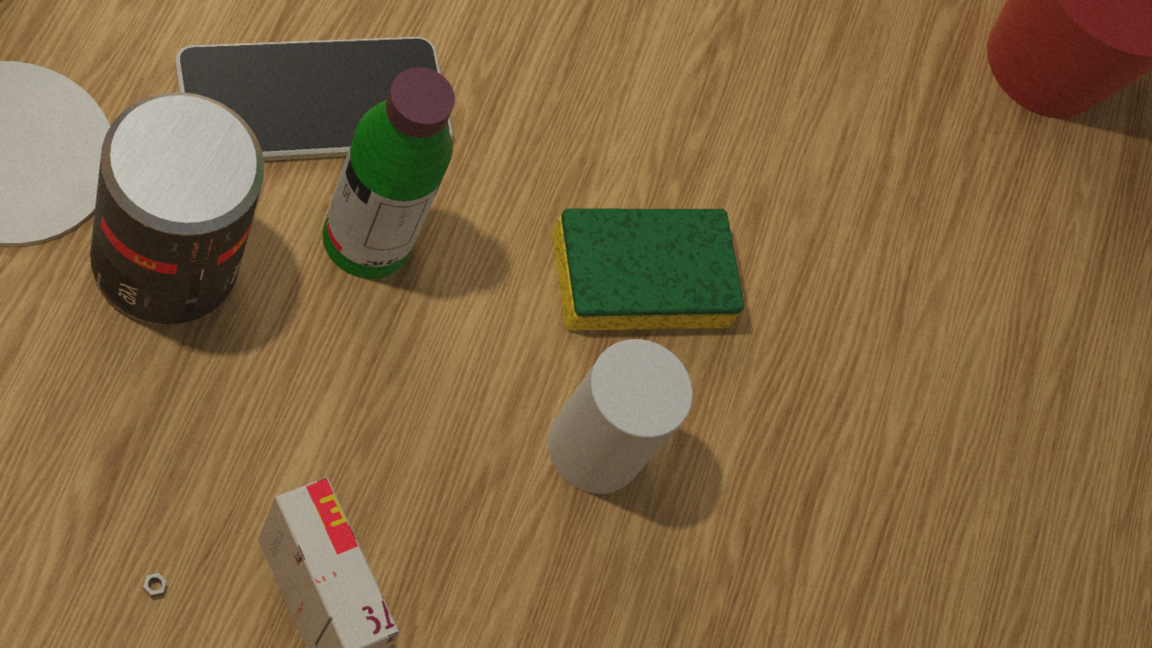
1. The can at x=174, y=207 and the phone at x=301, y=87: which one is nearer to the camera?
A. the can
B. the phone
A
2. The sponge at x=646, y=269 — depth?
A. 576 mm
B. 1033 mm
B
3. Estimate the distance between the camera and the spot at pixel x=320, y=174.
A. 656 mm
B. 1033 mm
B
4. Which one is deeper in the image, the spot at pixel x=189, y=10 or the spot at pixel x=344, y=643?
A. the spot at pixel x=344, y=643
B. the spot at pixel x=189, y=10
B
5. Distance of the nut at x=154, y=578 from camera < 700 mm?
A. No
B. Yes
A
